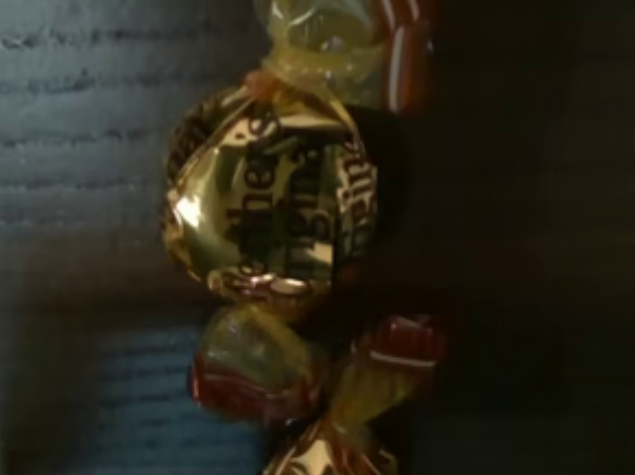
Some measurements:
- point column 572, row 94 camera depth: 8.3 centimetres
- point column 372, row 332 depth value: 8.6 centimetres
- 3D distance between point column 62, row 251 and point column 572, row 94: 6.2 centimetres
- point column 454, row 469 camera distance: 10.0 centimetres
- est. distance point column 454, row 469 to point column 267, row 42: 6.3 centimetres
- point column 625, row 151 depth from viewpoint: 8.5 centimetres
